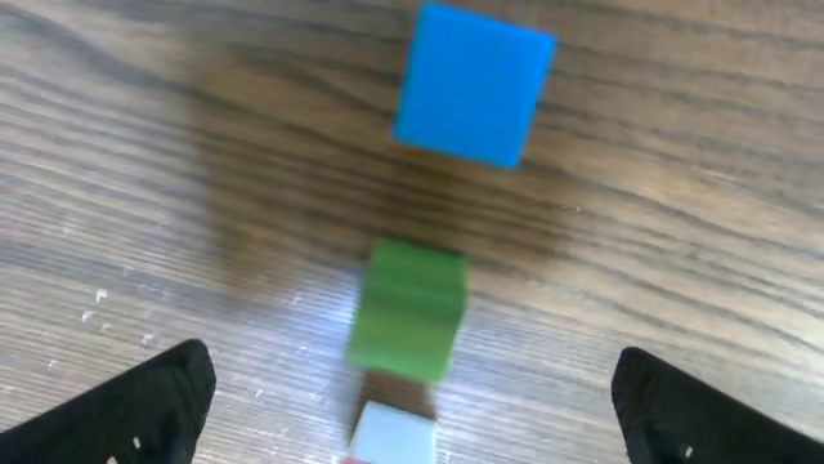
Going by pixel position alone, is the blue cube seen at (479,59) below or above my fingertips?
The blue cube seen at (479,59) appears above the fingertips in the image.

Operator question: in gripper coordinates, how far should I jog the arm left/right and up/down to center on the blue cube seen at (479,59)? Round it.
The gripper should go 0.01 m to the right and 0.07 m up.

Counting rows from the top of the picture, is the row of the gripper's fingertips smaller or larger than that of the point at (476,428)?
The row number is smaller for the gripper's fingertips.

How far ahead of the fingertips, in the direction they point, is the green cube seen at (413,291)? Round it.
That'd be 0.01 m.

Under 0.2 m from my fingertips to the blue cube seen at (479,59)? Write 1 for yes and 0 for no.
1

